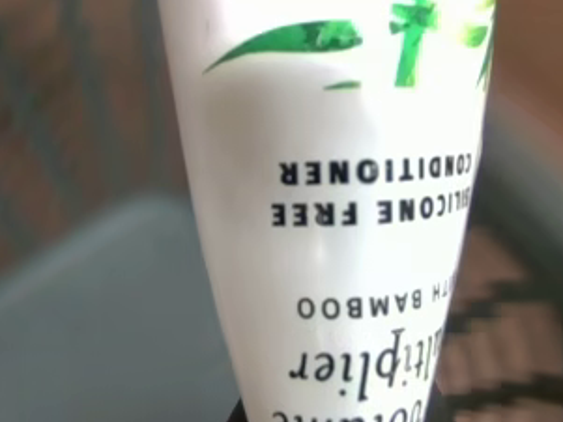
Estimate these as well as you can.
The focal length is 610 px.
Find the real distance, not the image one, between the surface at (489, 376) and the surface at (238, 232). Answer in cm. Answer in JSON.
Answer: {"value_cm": 43.5}
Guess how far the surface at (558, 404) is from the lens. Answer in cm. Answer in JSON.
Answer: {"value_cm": 44.5}
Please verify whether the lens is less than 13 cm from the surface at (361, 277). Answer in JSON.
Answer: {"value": true}
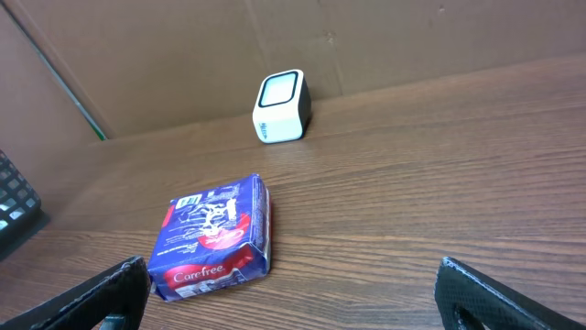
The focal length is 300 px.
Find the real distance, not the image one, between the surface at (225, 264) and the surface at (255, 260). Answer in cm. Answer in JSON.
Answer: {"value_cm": 2.9}
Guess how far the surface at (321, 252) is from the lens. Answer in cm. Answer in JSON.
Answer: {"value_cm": 31.2}
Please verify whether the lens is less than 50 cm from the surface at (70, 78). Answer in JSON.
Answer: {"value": false}
